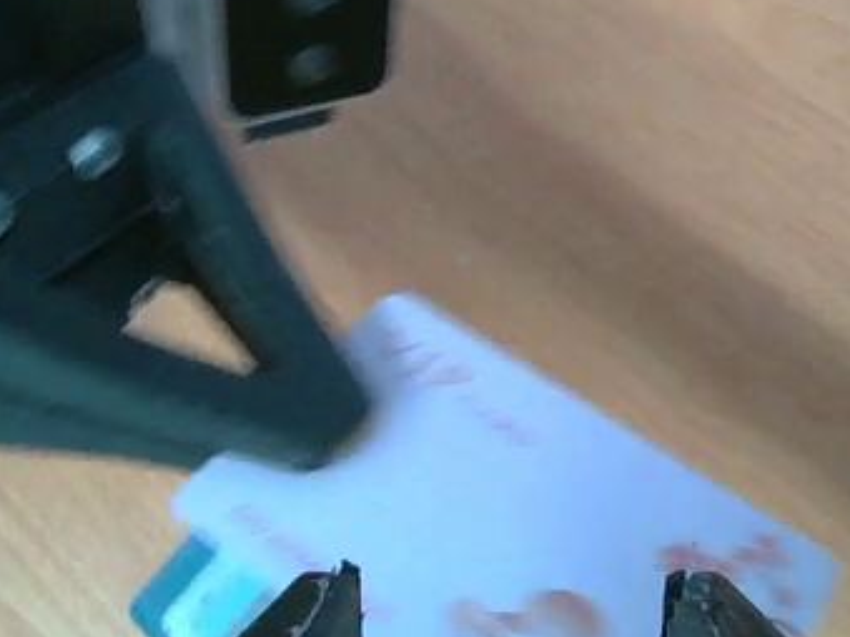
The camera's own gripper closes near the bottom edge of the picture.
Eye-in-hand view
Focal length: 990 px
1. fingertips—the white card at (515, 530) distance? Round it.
5 cm in a straight line.
